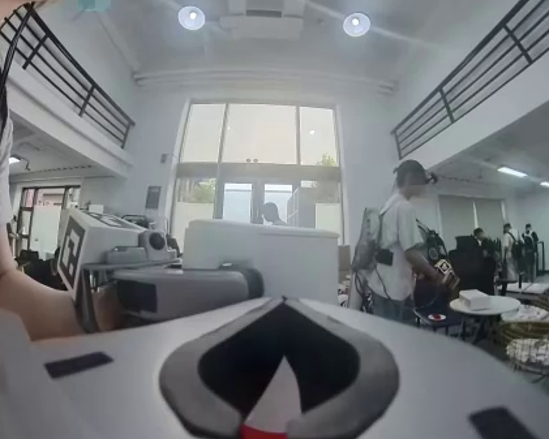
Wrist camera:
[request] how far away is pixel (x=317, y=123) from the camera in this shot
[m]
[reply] It's about 4.019 m away.
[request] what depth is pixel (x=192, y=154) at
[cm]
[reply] Maybe 388.1 cm.
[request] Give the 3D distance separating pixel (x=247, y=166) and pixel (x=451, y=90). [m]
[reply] roughly 3.926 m
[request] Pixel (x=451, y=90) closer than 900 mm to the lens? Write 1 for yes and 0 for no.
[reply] 0
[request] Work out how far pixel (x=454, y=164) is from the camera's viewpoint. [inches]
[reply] It's 104.1 in away.
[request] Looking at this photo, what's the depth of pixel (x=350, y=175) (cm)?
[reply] That's 361.2 cm.
